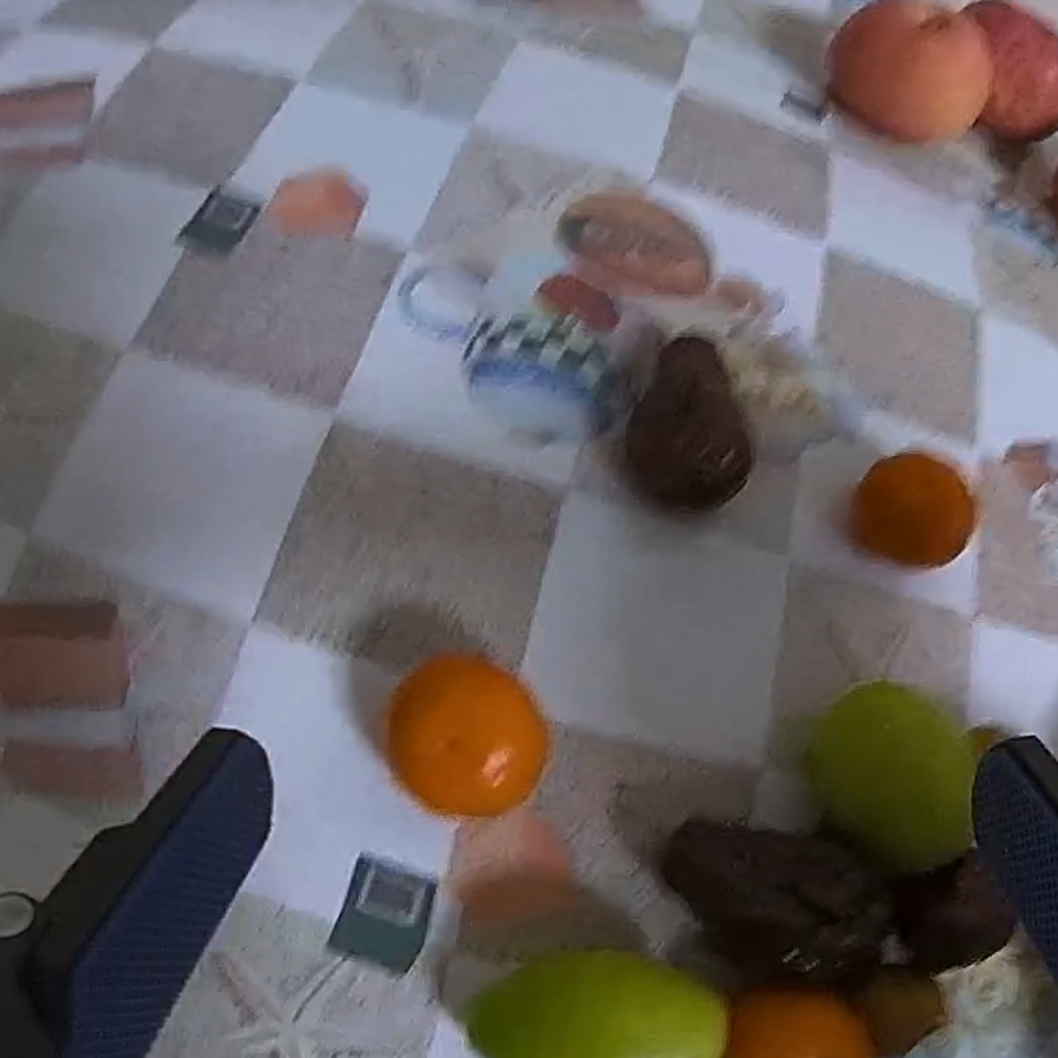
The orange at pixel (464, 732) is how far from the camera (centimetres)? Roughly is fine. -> 16 centimetres from the camera.
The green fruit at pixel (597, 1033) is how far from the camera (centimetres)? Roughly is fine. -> 14 centimetres from the camera.
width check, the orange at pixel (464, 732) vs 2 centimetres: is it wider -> Yes.
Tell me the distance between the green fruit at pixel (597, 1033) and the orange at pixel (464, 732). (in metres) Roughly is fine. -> Around 0.07 metres, point to point.
